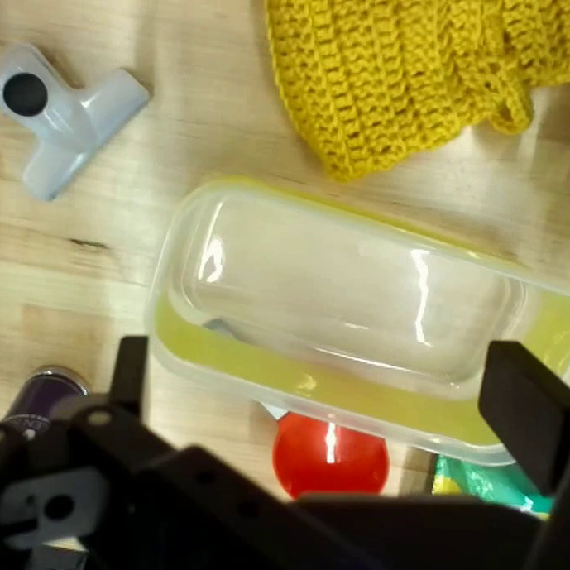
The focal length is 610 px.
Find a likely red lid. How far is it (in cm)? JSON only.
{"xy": [330, 457], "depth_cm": 38.5}
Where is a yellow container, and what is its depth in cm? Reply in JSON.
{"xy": [364, 310], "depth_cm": 38.7}
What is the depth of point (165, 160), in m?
0.355
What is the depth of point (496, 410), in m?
0.153
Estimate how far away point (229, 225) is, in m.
0.368
